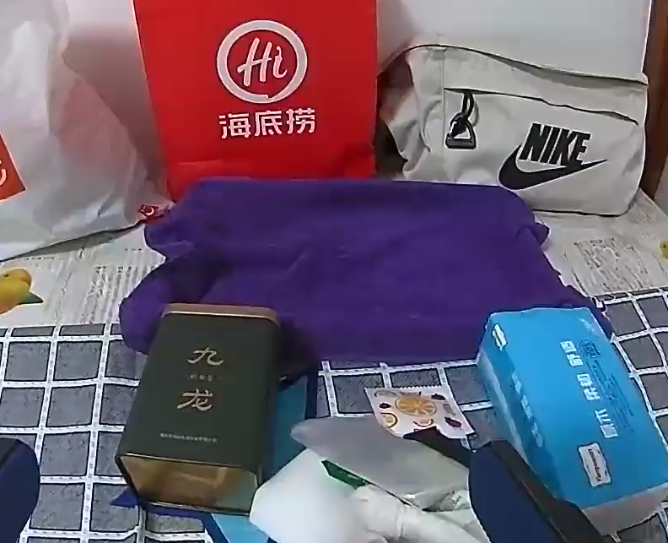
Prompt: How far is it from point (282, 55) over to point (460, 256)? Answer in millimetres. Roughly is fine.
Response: They're about 252 mm apart.

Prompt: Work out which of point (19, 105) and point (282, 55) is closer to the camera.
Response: Point (19, 105) is closer to the camera.

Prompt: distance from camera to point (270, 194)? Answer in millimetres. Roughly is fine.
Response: Its depth is about 514 mm.

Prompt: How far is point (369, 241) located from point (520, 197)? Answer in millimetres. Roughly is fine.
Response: Best guess: 193 mm.

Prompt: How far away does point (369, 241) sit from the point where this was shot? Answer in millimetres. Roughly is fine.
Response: It's 485 mm away.

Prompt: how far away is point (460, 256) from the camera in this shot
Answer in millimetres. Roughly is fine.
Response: I'd estimate 483 mm.

